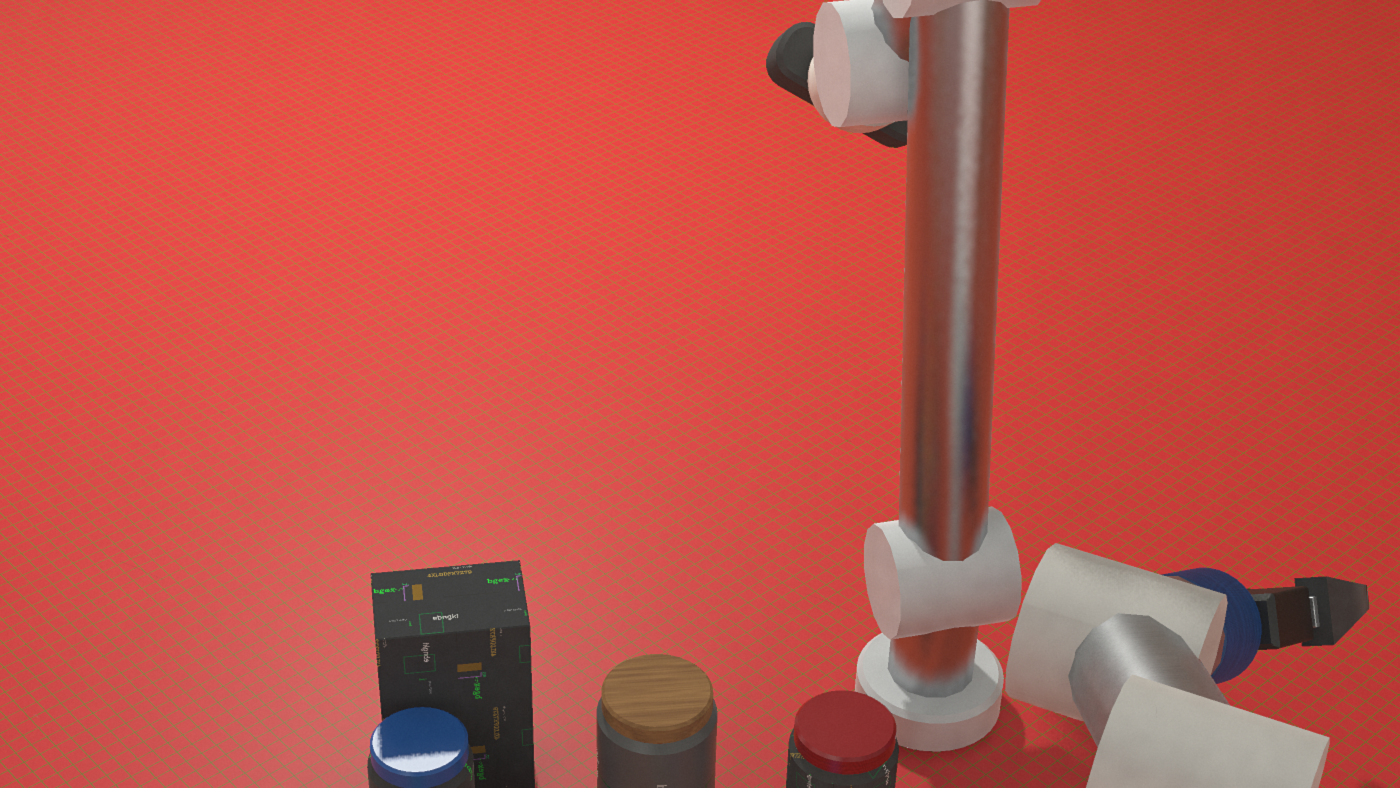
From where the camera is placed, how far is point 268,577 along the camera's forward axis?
171.7cm

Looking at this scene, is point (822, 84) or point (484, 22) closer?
point (822, 84)

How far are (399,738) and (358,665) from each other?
8.77 inches

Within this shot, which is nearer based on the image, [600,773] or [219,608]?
[600,773]

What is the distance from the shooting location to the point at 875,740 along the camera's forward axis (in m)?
1.416

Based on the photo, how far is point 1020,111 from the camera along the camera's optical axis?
2.372m

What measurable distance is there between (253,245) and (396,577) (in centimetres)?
73.0

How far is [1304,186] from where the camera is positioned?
2.254 metres

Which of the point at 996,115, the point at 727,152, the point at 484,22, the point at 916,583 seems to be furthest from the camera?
the point at 484,22

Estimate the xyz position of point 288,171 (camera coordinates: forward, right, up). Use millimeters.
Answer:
(2231, -415, 224)

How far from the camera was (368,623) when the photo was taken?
5.497ft

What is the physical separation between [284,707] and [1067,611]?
2.022ft

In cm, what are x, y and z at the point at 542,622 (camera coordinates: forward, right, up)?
(168.1, -12.0, -17.4)

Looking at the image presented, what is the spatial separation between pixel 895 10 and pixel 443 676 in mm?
518

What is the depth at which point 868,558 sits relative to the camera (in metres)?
1.561

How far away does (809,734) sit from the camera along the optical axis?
1420 mm

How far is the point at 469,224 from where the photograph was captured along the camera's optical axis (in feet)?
7.071
